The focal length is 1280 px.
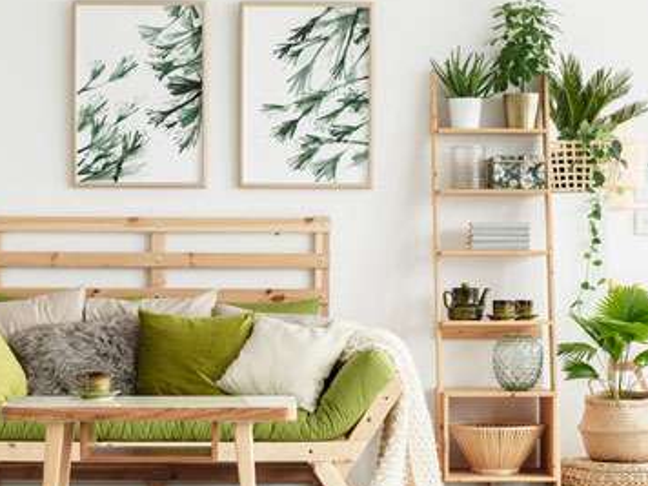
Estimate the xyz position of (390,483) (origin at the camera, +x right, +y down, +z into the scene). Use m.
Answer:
(0.25, 0.92, 4.84)

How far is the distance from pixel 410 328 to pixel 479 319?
324mm

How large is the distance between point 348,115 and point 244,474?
2270 millimetres

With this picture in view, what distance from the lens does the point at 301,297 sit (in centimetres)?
550

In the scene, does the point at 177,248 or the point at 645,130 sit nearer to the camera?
the point at 177,248

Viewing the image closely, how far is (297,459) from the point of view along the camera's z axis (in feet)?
15.7

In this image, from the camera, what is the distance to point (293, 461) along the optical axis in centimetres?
491

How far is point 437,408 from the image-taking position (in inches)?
209

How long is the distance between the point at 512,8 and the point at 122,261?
6.52ft

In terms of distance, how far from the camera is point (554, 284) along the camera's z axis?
550cm

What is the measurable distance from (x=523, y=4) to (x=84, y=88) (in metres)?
1.92

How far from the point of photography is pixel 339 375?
4880mm

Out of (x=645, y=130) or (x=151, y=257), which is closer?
(x=151, y=257)

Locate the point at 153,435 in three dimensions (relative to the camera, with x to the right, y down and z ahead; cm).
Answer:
(-64, 73, 484)

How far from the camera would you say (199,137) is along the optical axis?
18.2 feet

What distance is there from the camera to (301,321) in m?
5.17

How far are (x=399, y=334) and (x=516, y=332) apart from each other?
1.64 ft

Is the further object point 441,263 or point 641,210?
point 641,210

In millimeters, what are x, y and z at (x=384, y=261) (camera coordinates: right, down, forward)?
(264, 79, 5549)

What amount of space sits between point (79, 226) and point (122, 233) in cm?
19

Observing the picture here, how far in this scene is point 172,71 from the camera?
5581 mm
